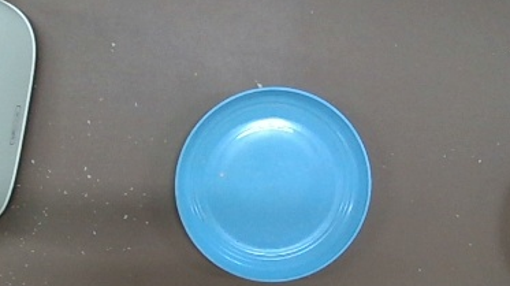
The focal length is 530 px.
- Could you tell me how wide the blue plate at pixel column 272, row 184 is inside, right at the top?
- Roughly 18.4 cm
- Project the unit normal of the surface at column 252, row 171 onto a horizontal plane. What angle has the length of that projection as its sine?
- Roughly 2 deg
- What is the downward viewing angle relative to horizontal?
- Roughly 82 deg
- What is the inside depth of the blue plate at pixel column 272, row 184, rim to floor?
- Roughly 1.5 cm
